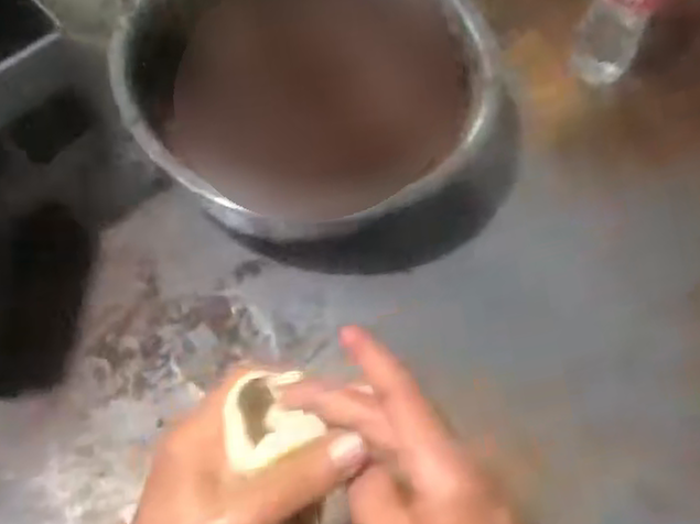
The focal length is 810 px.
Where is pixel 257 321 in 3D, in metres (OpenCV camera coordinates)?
(-0.088, 0.057, 0.762)

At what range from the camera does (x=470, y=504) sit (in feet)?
1.157

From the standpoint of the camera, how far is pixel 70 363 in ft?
2.334

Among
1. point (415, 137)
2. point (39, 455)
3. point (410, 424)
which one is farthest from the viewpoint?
point (415, 137)

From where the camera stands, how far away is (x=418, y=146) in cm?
81.7

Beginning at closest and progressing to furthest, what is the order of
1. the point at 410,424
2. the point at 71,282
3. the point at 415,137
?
the point at 410,424 → the point at 71,282 → the point at 415,137

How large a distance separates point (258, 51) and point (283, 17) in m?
0.042

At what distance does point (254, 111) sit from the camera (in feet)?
2.717

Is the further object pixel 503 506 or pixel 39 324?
pixel 39 324

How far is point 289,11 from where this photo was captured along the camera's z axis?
31.68 inches

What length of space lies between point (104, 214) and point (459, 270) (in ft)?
1.203

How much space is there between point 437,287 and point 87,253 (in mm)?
352

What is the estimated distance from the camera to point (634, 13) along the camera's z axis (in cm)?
87.7

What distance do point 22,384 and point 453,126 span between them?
46.7 centimetres

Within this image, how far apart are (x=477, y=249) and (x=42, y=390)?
17.84 inches

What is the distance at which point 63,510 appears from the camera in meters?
0.655

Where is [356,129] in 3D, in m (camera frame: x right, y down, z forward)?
(0.006, -0.137, 0.834)

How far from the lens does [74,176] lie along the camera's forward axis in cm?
75.1

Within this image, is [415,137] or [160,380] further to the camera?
[415,137]

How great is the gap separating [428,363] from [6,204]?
438mm

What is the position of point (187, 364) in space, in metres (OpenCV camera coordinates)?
(-0.149, 0.094, 0.734)

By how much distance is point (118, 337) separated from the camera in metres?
0.728

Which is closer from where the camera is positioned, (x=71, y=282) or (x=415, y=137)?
(x=71, y=282)
